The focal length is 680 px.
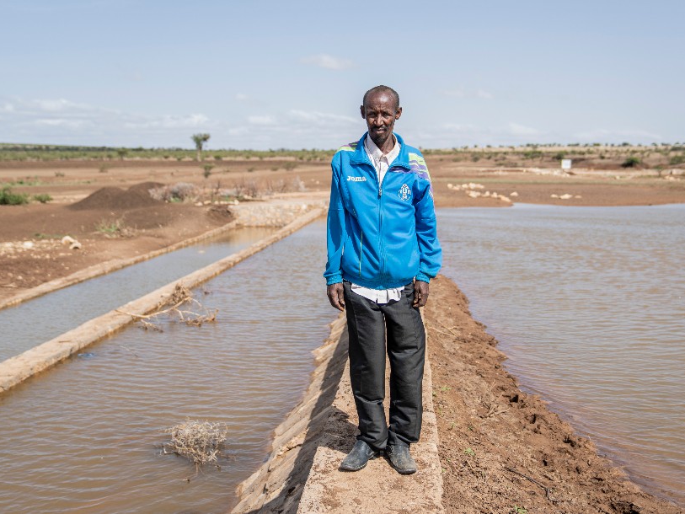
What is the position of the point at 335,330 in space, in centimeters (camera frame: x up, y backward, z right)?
(-92, -849, -8)

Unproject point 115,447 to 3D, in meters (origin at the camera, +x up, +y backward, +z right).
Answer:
(-1.50, -5.46, -1.79)

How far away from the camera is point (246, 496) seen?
454 centimetres

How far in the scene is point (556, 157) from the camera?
7043 centimetres

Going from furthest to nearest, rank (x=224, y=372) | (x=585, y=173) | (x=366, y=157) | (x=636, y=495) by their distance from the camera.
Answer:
1. (x=585, y=173)
2. (x=224, y=372)
3. (x=636, y=495)
4. (x=366, y=157)

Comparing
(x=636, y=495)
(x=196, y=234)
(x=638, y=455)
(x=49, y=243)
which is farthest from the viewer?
(x=196, y=234)

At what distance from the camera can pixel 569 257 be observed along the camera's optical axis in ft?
50.1

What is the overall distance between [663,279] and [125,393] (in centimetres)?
1006

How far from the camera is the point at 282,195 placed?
104 feet

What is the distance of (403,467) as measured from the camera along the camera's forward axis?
11.5 feet

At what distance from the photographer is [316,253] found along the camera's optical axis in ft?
52.9

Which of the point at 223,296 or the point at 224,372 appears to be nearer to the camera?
the point at 224,372

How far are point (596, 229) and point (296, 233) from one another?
31.3ft

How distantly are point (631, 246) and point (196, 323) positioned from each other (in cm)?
1226

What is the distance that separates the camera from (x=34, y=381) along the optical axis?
7035mm

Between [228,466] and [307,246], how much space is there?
12.2 meters

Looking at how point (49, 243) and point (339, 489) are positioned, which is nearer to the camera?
point (339, 489)

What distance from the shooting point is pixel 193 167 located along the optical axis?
197 feet

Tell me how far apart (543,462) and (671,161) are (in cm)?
6796

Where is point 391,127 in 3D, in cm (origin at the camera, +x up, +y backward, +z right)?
(64, -332, 24)

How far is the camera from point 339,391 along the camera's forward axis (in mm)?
4832

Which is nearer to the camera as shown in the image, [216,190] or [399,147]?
[399,147]

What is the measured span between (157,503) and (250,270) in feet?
30.2
